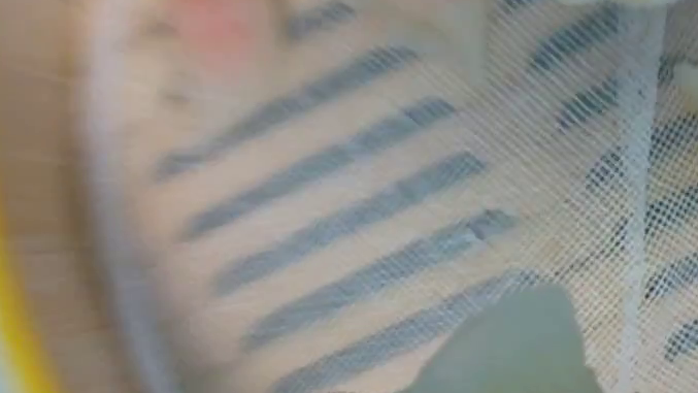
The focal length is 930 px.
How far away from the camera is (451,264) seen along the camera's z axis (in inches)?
7.43

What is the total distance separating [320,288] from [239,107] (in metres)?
0.039

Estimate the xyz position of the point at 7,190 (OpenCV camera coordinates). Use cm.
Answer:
(-5.7, -0.1, 16.8)

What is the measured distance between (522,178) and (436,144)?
1.9 centimetres

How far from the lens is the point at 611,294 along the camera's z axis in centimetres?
18.4

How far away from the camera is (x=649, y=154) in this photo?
183mm

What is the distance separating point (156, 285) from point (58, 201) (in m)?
0.025

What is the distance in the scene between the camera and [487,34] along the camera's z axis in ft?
0.608

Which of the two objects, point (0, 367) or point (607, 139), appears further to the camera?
point (0, 367)

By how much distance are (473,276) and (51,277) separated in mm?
79

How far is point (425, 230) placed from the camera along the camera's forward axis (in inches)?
7.45

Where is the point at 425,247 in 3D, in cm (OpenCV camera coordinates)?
(1.5, 1.0, 18.9)

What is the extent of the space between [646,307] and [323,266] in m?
0.067

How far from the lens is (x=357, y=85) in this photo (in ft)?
0.621

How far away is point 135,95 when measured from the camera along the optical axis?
0.628 feet

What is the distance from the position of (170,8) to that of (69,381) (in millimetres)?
72

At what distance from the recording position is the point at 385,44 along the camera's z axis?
0.617 ft

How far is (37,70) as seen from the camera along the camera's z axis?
0.176 meters

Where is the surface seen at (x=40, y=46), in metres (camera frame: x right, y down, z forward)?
(-0.054, -0.026, 0.177)

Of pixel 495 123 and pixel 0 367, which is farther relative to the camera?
pixel 0 367
